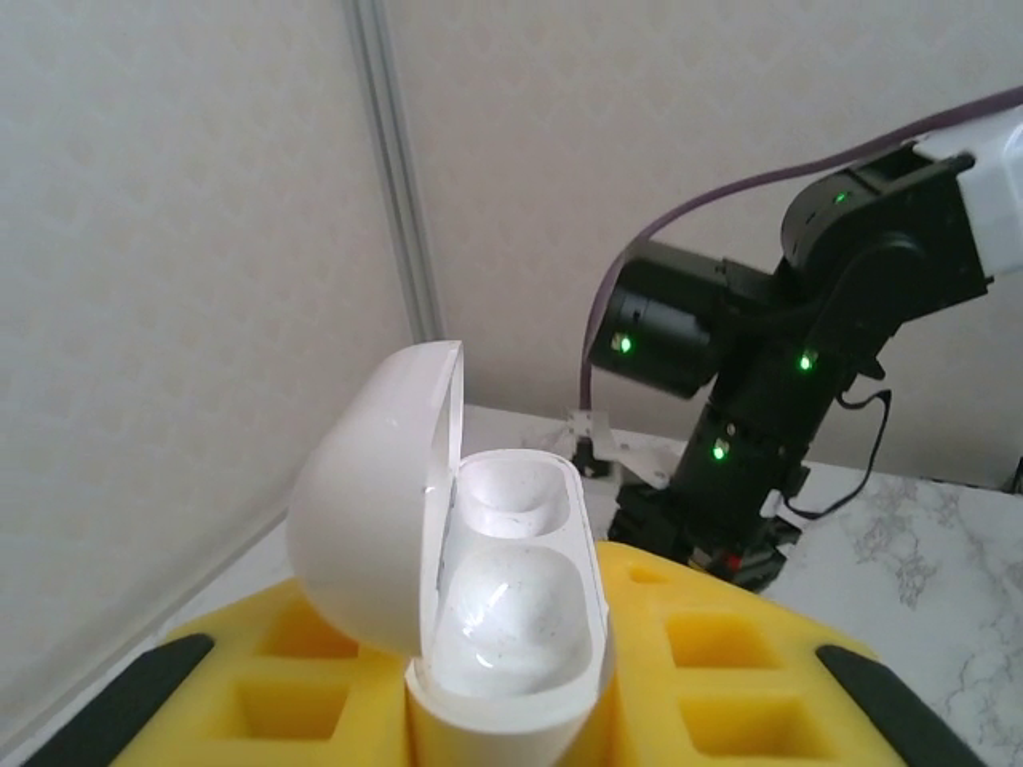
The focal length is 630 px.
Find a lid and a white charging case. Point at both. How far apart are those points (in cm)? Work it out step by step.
Lid: at (371, 499), depth ≈ 5.7 cm
White charging case: at (453, 563), depth ≈ 7.0 cm
Gap across the image ≈ 1.2 cm
Depth gap = 7.0 − 5.7 = 1.3 cm
Distance = √(gap across the image² + depth gap²) = √(1.2² + 1.3²) = 1.8 cm
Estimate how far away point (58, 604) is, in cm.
52.4
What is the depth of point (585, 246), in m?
0.765
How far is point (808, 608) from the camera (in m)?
0.508
